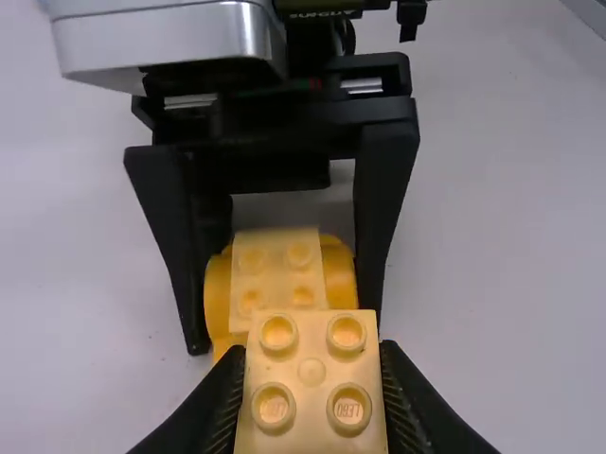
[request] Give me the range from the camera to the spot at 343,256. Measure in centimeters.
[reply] 13.3 centimeters.
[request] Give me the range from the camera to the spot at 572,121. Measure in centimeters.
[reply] 22.5 centimeters.
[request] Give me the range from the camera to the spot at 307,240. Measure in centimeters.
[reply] 12.9 centimeters.
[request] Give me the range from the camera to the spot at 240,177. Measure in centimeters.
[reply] 16.6 centimeters.
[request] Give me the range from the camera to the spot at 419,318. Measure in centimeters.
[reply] 15.5 centimeters.
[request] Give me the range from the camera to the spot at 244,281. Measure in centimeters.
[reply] 12.4 centimeters.
